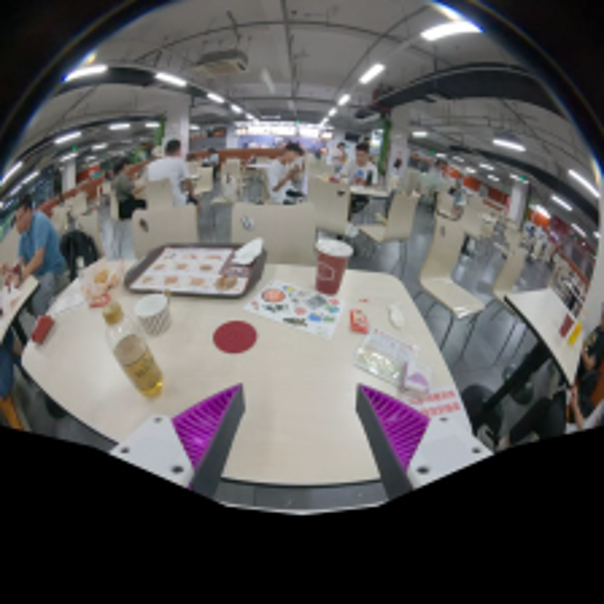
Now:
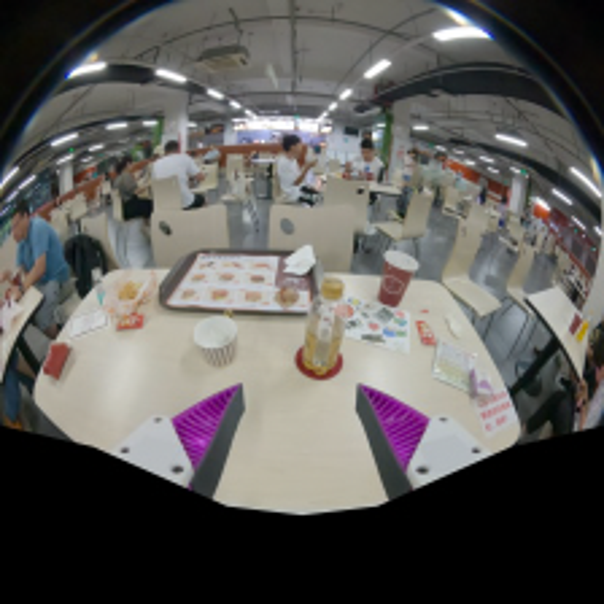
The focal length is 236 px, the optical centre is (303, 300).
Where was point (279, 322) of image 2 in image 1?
[212, 303]
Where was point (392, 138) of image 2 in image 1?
[389, 144]
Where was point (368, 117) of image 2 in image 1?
[367, 123]
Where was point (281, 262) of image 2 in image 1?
[232, 254]
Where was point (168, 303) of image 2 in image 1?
[131, 286]
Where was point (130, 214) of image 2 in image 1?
[125, 214]
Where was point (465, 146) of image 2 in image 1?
[465, 154]
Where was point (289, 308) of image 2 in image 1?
[224, 292]
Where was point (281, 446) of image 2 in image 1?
[179, 403]
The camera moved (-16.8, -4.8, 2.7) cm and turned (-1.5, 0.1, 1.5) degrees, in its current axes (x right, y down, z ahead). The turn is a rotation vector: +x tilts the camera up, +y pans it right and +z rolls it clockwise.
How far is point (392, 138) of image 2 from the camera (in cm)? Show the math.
Match in image 1: (389, 144)
Lens distortion: too large to triangulate
Estimated depth: about 494.8 cm
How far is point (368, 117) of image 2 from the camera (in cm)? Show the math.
Match in image 1: (367, 123)
Lens distortion: too large to triangulate
Estimated depth: about 572.5 cm
